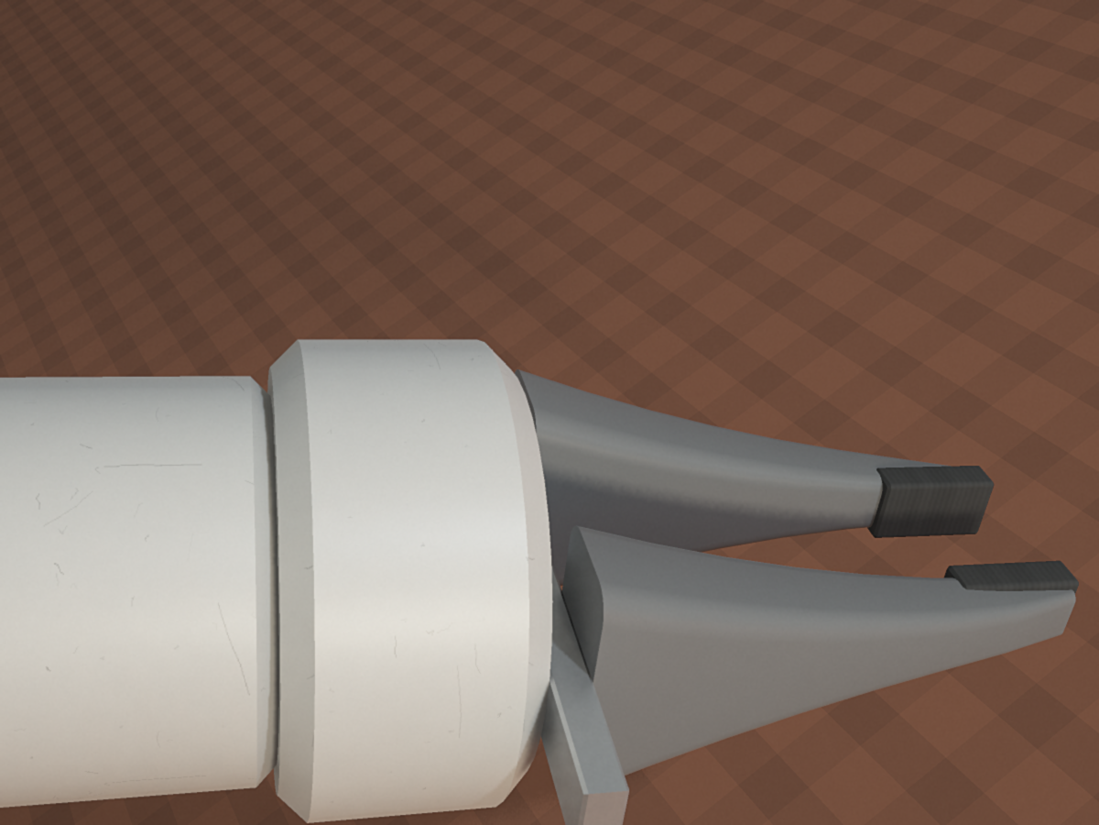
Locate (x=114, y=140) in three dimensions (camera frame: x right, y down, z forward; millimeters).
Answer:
(-256, -160, 772)

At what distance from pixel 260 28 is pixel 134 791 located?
70.1 cm

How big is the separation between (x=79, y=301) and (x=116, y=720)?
1.690 ft

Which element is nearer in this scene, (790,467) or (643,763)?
(643,763)

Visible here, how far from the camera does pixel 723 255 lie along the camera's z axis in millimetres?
479

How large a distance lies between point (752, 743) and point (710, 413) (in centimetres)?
12.3

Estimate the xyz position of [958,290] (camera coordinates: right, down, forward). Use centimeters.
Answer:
(13.1, -3.9, 42.1)

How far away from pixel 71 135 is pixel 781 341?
54.1 centimetres

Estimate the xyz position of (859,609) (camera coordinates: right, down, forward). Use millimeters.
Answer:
(47, 30, 197)

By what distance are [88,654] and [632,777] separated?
0.202m

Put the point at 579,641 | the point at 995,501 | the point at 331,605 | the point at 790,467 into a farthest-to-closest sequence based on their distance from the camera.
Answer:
the point at 995,501 → the point at 790,467 → the point at 579,641 → the point at 331,605

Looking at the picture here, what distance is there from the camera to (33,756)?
170 mm

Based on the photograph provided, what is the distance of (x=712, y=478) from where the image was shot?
8.88 inches

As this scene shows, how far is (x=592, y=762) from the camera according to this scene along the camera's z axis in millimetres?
168

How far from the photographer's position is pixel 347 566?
16.8cm

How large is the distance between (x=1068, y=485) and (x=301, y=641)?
0.828ft

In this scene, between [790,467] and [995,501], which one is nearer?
[790,467]

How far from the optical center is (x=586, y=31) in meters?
0.643

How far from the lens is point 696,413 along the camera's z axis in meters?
0.426

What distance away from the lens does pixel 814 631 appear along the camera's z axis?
19.2cm

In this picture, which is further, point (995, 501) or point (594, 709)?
point (995, 501)

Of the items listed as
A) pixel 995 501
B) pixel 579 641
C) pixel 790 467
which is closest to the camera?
pixel 579 641

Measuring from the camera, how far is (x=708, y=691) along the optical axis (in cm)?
19.0
